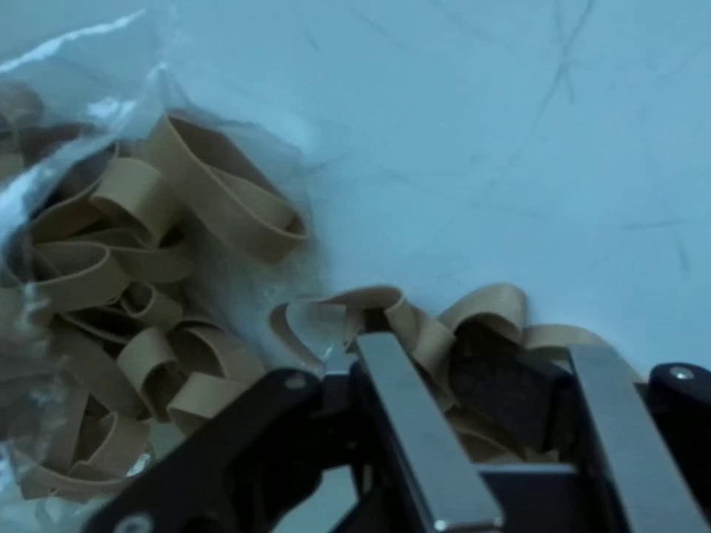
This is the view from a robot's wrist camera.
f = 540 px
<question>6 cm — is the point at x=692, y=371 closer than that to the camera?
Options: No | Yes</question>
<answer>No</answer>
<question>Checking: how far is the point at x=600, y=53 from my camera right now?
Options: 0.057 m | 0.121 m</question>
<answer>0.121 m</answer>
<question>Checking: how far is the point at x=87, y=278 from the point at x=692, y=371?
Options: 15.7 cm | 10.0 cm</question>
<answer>15.7 cm</answer>
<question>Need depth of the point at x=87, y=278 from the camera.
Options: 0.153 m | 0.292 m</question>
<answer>0.153 m</answer>
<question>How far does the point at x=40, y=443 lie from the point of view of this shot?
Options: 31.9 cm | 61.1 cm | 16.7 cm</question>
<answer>16.7 cm</answer>
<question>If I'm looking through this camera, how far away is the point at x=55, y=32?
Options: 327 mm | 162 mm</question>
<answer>162 mm</answer>
